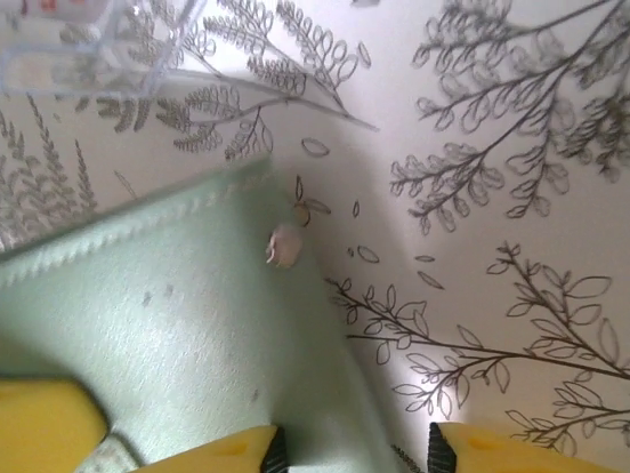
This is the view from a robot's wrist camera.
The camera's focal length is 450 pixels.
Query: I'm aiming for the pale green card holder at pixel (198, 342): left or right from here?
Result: I'd say left.
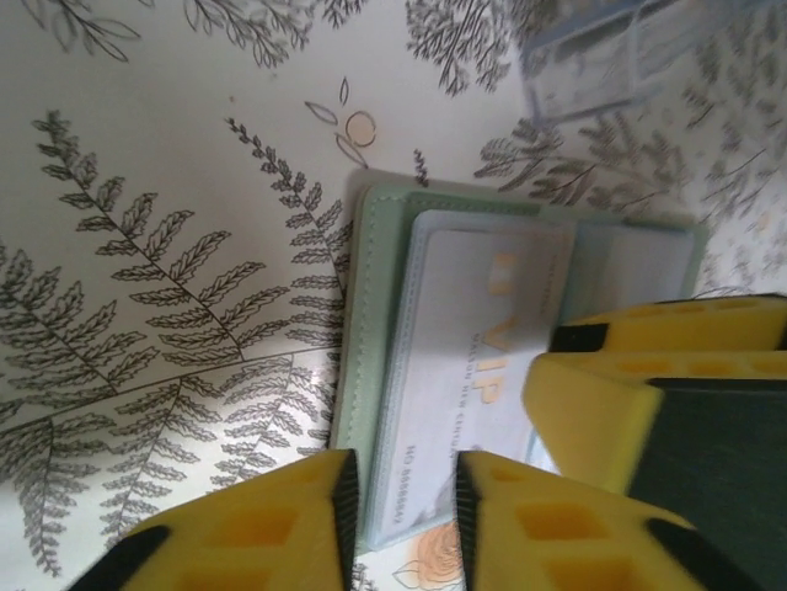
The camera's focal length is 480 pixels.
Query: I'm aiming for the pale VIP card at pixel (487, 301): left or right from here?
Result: I'd say right.
